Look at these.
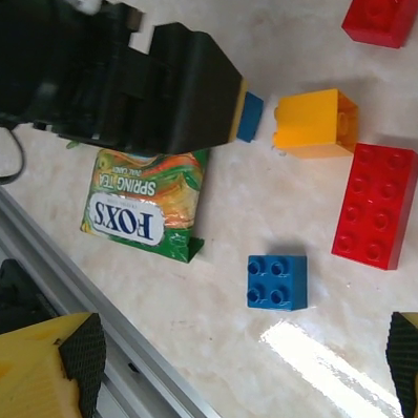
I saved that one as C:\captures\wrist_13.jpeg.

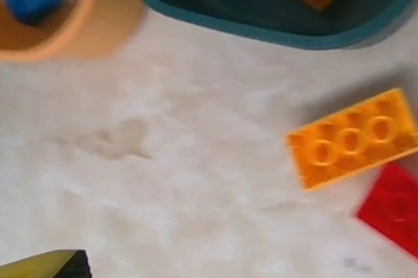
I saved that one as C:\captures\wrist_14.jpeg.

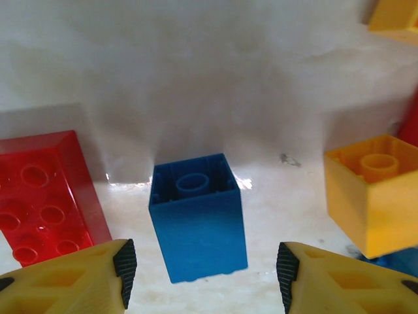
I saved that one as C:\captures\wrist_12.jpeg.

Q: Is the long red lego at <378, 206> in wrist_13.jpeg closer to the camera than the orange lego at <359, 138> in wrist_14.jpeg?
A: yes
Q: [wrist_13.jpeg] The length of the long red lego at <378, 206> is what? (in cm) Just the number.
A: 6.2
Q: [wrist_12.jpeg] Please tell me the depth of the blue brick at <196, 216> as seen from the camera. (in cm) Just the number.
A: 8.9
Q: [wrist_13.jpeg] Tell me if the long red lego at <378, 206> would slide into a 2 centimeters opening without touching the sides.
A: no
